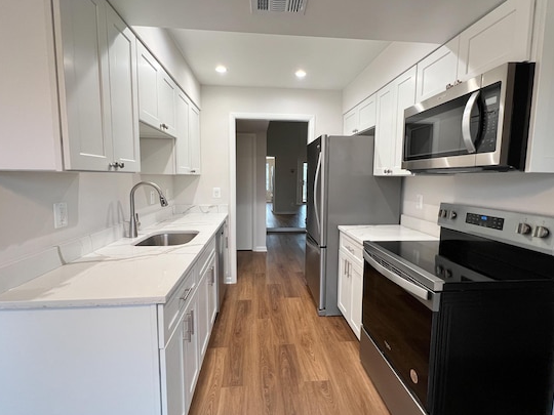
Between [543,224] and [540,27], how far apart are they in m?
0.85

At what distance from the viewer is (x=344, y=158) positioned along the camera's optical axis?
269 cm

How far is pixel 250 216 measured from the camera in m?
5.34

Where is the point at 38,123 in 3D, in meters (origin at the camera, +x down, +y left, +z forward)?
(-0.31, 0.89, 1.06)

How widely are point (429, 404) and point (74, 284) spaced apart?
1654 mm

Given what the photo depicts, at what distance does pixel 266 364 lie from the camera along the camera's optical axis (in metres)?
2.14

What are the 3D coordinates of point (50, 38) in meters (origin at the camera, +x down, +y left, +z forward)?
(-0.61, 0.81, 1.02)

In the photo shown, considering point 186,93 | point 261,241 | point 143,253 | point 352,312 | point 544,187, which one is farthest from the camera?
point 261,241

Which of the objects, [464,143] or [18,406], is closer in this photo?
[18,406]

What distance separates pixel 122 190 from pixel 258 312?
1.74 meters

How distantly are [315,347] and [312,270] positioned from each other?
0.92m

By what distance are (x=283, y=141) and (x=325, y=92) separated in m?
5.24

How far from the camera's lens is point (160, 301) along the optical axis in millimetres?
1112

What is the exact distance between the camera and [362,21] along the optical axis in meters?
1.51

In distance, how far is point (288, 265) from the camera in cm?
446

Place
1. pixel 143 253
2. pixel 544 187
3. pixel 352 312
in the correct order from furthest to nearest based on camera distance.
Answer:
pixel 352 312 > pixel 143 253 > pixel 544 187

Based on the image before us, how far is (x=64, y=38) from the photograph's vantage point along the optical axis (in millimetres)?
1048

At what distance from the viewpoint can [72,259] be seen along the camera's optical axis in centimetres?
153

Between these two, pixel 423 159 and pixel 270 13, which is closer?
pixel 270 13

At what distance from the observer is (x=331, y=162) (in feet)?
8.77

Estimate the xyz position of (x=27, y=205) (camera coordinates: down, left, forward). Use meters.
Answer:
(-0.01, 1.11, 1.27)

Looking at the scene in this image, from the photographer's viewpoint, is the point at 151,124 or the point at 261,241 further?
the point at 261,241

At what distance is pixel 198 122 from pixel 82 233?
2173mm
